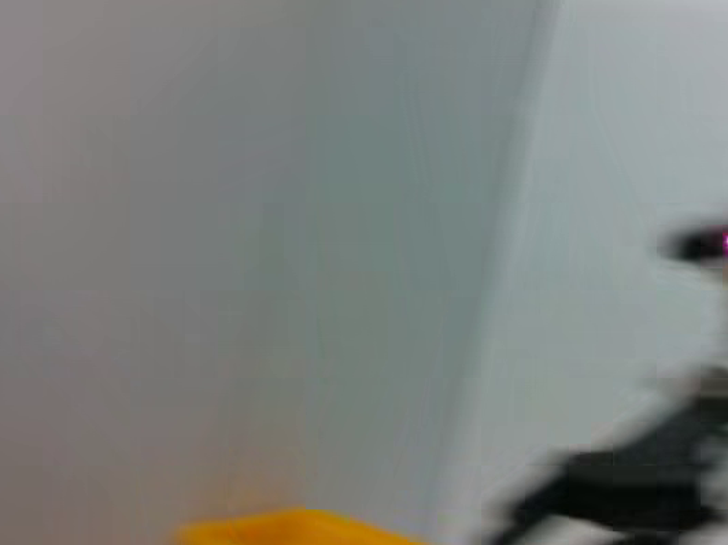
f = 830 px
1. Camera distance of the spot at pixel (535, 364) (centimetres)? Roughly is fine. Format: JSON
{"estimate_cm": 89}
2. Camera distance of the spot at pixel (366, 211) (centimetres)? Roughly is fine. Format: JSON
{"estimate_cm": 69}
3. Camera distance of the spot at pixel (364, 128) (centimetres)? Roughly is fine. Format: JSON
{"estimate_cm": 67}
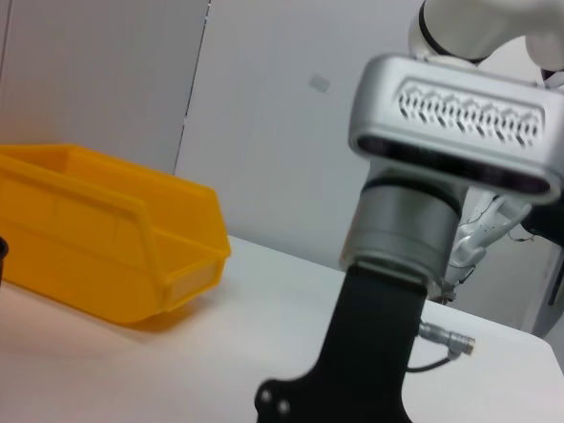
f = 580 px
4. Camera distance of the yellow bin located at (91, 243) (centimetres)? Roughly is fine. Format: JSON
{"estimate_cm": 51}
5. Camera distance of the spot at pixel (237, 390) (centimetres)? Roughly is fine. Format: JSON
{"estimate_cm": 47}
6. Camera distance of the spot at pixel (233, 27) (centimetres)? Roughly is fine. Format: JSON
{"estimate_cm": 90}
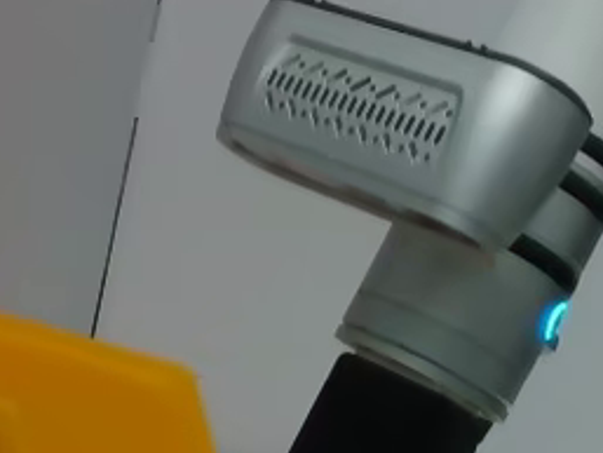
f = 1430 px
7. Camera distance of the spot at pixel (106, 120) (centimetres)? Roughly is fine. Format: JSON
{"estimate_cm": 90}
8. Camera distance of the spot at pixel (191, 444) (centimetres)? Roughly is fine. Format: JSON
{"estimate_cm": 59}
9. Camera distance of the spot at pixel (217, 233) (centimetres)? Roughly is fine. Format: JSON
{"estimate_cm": 92}
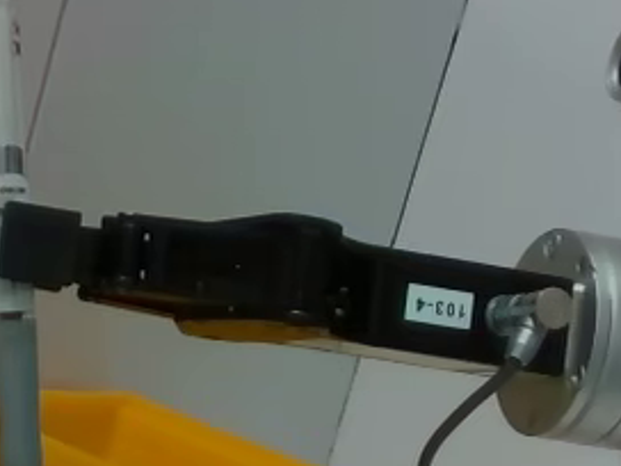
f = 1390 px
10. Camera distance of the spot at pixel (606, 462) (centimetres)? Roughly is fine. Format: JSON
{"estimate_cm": 87}
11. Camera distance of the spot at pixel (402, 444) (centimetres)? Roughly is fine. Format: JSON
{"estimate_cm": 92}
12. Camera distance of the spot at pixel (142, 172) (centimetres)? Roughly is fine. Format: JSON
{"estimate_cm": 65}
